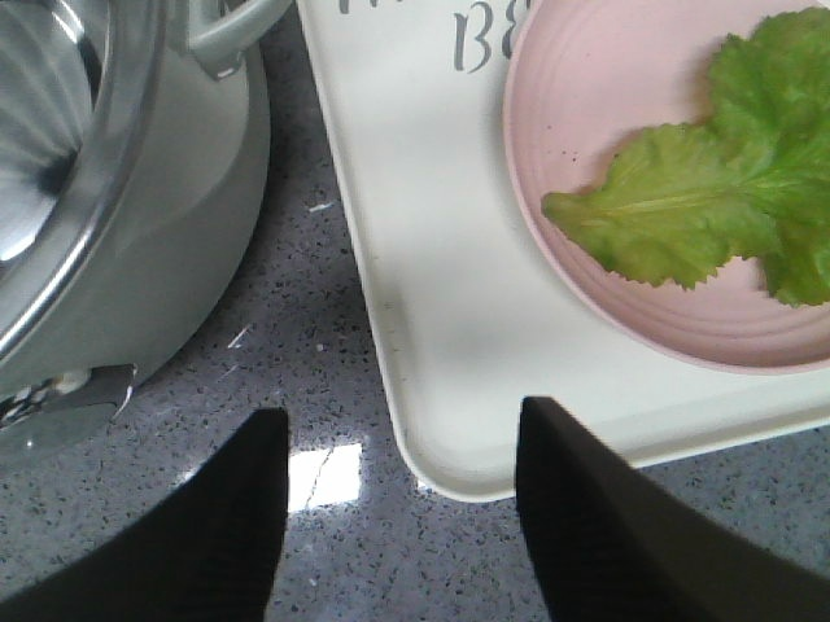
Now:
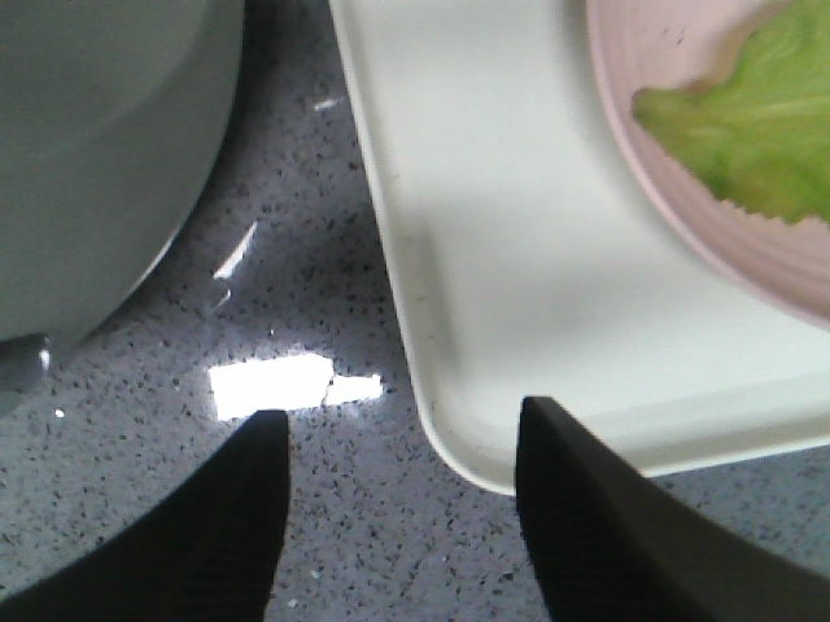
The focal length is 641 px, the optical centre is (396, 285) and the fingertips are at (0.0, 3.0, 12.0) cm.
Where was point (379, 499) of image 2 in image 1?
[365, 515]
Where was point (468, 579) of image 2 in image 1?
[436, 582]
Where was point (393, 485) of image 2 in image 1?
[376, 503]
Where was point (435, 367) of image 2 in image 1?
[407, 402]
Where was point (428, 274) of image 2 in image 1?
[401, 331]
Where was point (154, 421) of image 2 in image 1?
[187, 455]
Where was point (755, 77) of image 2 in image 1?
[621, 184]
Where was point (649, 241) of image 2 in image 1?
[556, 302]
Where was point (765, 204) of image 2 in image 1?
[639, 272]
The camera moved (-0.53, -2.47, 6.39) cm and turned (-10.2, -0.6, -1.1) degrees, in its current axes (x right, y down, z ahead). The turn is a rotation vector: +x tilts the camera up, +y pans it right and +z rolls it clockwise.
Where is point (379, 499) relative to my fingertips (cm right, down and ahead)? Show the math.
Match in image 1: (365, 515)
Lens distortion: small
Without the rotation = (365, 515) rotated by (10.2, 0.6, 1.1) degrees = (370, 392)
Parallax in y = 392 - 499 = -107 px
Pixels from centre = 392 - 285 = 107 px
Depth = (focal length * move down - pixels from centre * move ahead) / parallax = (641 * (-2.47) - 107 * 6.39) / (-107) = (-1583.27 - 683.73) / (-107) = -2267 / (-107) = 21.2 cm
Right of the camera = (x - centre x) * depth / focal length = (379 - 396) * 21.2 / 641 = -0.6 cm
Down from the camera = (y - centre y) * depth / focal length = (499 - 285) * 21.2 / 641 = 7.1 cm
From the fingertips = (right, down, depth) - fingertips = (-0.6, 7.1, 21.2) - (0.0, 3.0, 12.0) = (-0.6, 4.1, 9.2) cm
Between the fingers? no
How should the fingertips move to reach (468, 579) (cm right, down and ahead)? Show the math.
Match in image 1: (436, 582)
Lens distortion: small
Without the rotation = (436, 582) rotated by (10.2, 0.6, 1.1) degrees = (436, 454)
Parallax in y = 454 - 579 = -125 px
Pixels from centre = 454 - 285 = 169 px
Depth = (focal length * move down - pixels from centre * move ahead) / parallax = (641 * (-2.47) - 169 * 6.39) / (-125) = (-1583.27 - 1079.91) / (-125) = -2663.18 / (-125) = 21.3 cm
Right of the camera = (x - centre x) * depth / focal length = (468 - 396) * 21.3 / 641 = 2.4 cm
Down from the camera = (y - centre y) * depth / focal length = (579 - 285) * 21.3 / 641 = 9.8 cm
From the fingertips = (right, down, depth) - fingertips = (2.4, 9.8, 21.3) - (0.0, 3.0, 12.0) = (2.4, 6.8, 9.3) cm
Between the fingers? no
